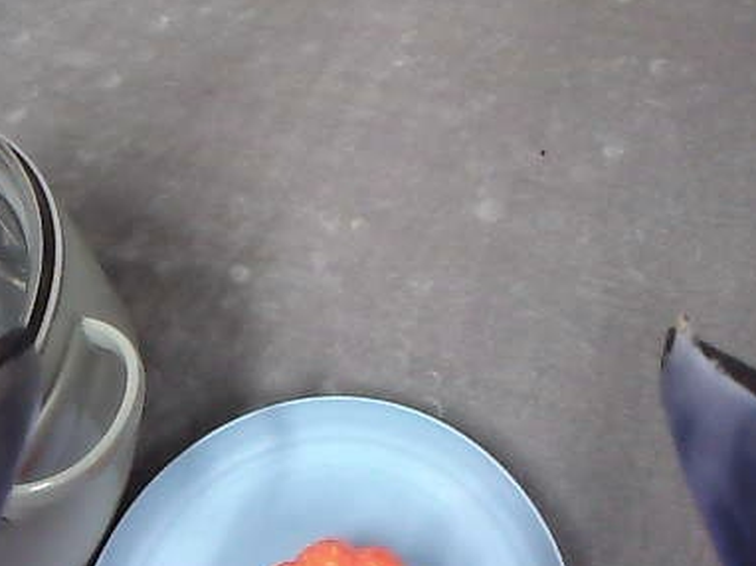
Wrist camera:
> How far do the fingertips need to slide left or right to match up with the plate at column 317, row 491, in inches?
Just about 0.6 in to the left.
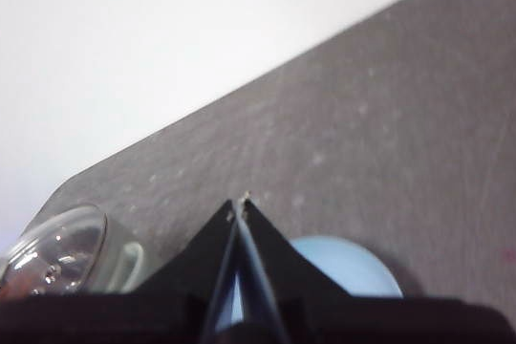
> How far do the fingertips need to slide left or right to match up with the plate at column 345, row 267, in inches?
Just about 3.5 in to the right.
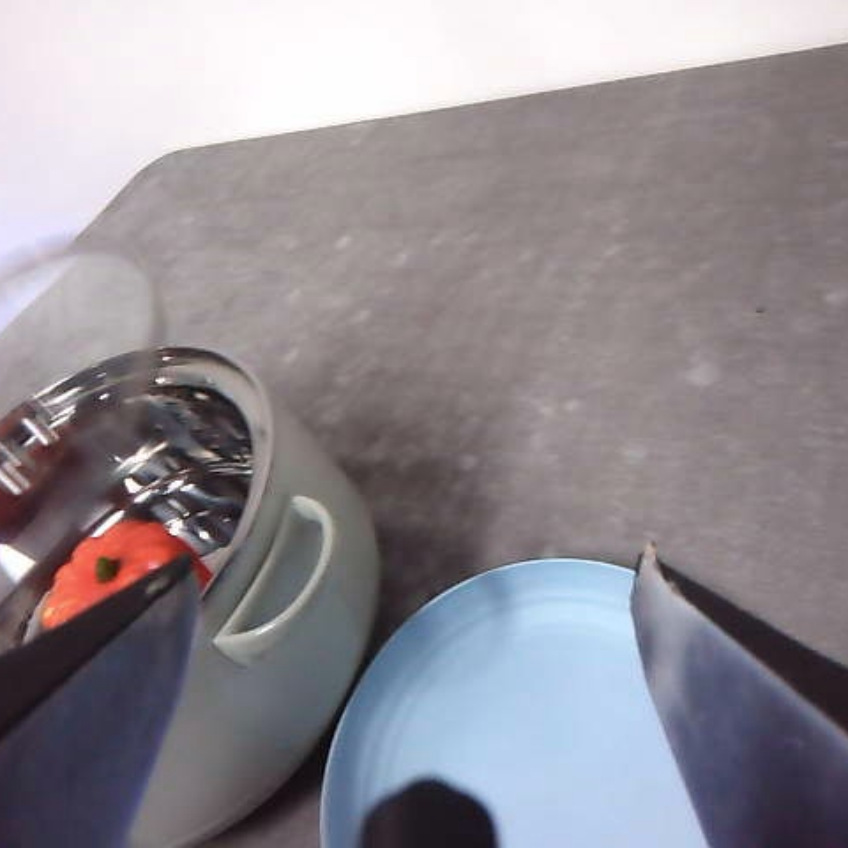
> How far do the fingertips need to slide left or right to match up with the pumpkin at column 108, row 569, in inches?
Just about 5.8 in to the left.
